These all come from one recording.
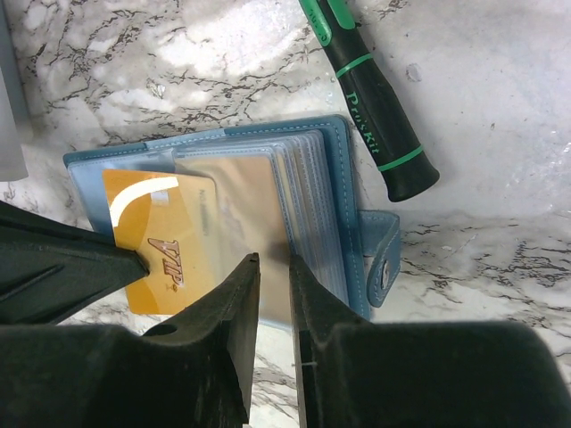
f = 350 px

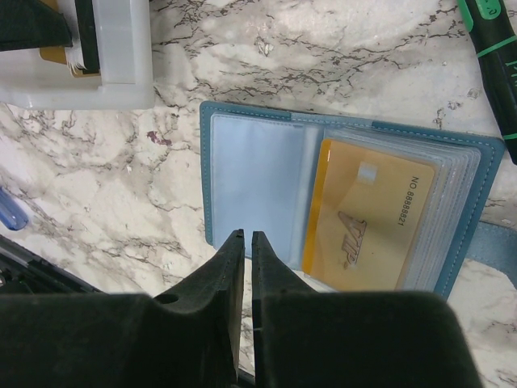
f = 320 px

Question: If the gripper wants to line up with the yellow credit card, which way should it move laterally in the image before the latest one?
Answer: Left

